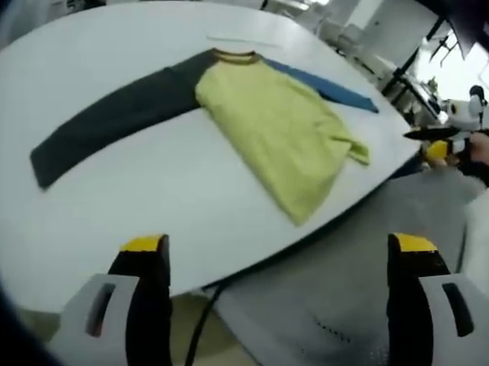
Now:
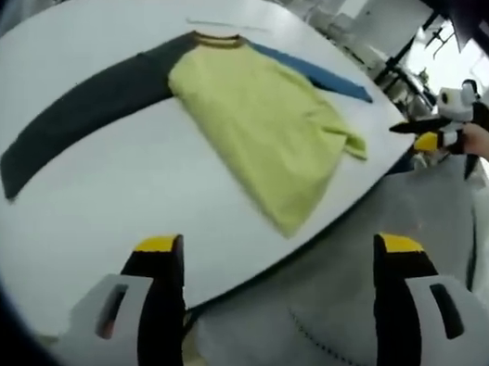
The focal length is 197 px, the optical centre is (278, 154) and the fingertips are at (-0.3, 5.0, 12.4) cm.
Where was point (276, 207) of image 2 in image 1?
[289, 202]
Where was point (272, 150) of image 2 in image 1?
[286, 155]
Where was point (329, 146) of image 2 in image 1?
[334, 152]
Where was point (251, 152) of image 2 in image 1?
[269, 156]
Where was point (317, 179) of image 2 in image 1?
[323, 179]
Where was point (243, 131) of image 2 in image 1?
[262, 138]
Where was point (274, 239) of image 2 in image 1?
[285, 227]
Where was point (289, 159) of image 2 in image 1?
[301, 163]
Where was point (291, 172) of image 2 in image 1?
[302, 174]
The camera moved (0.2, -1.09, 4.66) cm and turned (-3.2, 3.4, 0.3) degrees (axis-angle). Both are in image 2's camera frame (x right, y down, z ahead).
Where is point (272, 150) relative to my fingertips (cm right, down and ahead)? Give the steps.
Match in image 1: (286, 155)
Lens distortion: small
With the camera's turn undone = (286, 155) rotated by (3.2, -3.4, -0.3) degrees = (274, 144)
Disparity in y = 144 − 150 = -6 px, too small to triangulate
Estimated depth ≈ 25.1 cm
Right of the camera = (x − centre x) × depth / focal length = (272 − 278) × 25.1 / 197 = -0.8 cm
Down from the camera = (y − centre y) × depth / focal length = (150 − 154) × 25.1 / 197 = -0.5 cm
From the fingertips = (right, down, depth) − fingertips = (-0.8, -0.5, 25.1) − (-0.3, 5.0, 12.4) = (-0.5, -5.5, 12.7) cm
Between the fingers? no
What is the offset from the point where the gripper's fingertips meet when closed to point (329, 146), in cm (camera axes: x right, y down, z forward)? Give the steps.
Match in image 1: (334, 152)
Lens distortion: small
With the camera's turn undone = (334, 152) rotated by (3.2, -3.4, -0.3) degrees = (322, 141)
Disparity in x = 322 − 329 = -7 px, too small to triangulate
Estimated depth ≈ 29.9 cm
Right of the camera ≈ 8.0 cm
Down from the camera ≈ -1.1 cm
From the fingertips = (right, down, depth) − fingertips = (8.0, -1.1, 29.9) − (-0.3, 5.0, 12.4) = (8.3, -6.1, 17.5) cm
Between the fingers? no
